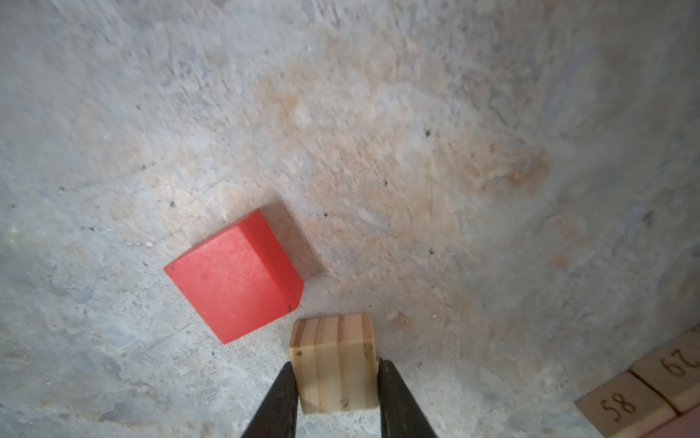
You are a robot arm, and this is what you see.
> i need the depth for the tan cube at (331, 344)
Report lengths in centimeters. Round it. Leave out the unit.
8
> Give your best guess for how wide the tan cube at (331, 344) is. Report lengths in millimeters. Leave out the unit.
29
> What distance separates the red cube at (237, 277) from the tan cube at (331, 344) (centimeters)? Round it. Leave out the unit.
4
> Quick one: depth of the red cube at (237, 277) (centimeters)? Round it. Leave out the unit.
7
